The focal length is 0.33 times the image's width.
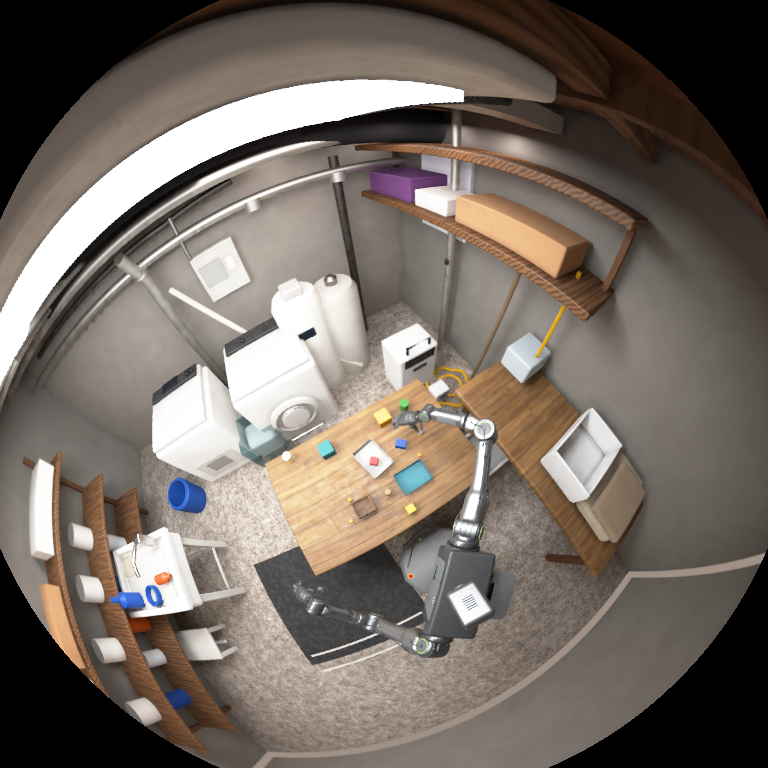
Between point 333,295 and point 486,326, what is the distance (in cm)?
145.1

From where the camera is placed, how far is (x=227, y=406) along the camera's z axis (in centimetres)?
216.1

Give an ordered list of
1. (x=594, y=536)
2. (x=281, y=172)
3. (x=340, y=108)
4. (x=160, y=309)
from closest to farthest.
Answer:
(x=340, y=108) < (x=594, y=536) < (x=281, y=172) < (x=160, y=309)

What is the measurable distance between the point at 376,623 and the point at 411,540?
90.9 centimetres

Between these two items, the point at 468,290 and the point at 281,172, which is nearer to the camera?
the point at 281,172

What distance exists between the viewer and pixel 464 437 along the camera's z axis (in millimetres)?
1593

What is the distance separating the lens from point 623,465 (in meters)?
1.143

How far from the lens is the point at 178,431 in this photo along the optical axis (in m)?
1.581

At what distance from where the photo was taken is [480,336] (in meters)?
2.418

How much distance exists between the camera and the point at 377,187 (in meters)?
1.793

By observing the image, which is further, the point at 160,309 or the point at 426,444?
the point at 160,309

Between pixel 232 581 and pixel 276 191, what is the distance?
3607 millimetres

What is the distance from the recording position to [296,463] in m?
1.583

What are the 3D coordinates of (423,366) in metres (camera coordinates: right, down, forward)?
(0.385, -0.171, 2.431)

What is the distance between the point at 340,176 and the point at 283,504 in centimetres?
252.7

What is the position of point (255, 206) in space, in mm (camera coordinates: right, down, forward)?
(-985, -1361, 1416)

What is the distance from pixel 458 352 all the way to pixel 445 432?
1.585 metres

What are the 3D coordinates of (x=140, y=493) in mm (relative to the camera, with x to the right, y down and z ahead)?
(-3433, 1544, 2107)

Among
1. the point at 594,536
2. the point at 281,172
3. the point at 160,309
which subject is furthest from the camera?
the point at 160,309

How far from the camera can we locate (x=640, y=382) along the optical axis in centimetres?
99.6

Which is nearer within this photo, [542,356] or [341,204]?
[542,356]

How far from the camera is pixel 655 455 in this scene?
0.968 m

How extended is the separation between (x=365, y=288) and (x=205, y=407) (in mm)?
2296
